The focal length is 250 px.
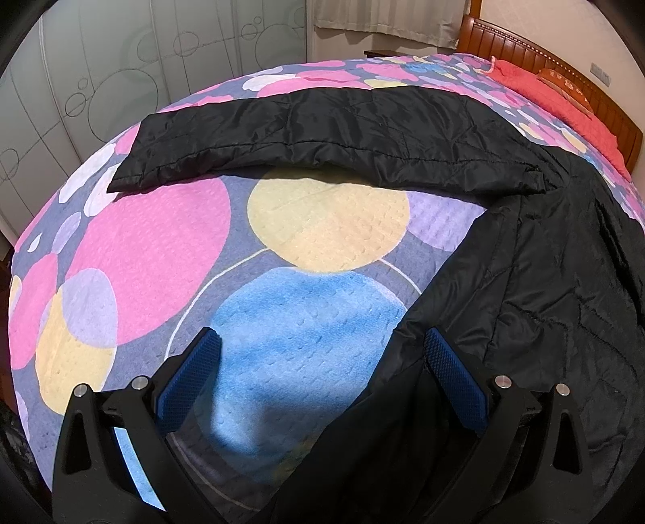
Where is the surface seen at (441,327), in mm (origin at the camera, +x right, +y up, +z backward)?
(54, -31, -101)

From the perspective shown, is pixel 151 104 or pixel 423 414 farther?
pixel 151 104

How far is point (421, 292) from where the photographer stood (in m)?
0.12

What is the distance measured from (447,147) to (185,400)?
0.761 ft

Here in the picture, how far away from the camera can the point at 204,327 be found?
0.10 m

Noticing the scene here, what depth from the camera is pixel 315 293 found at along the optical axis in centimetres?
11.8

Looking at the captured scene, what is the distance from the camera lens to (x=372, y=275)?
4.92 inches

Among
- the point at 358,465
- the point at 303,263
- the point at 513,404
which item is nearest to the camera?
the point at 513,404

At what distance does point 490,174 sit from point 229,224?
7.50 inches

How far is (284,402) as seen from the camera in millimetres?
90

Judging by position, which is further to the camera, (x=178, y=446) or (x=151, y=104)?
(x=151, y=104)

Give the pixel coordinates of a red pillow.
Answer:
[562,103]

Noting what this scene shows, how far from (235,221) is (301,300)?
6.6cm

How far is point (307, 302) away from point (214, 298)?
47 millimetres

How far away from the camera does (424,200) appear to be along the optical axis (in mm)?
157

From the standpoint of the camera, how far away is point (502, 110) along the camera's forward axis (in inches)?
14.94

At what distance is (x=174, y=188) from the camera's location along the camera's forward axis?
0.529 ft

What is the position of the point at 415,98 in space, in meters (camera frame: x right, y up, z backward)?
(0.096, 0.168, -0.205)

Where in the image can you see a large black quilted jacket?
(556, 282)
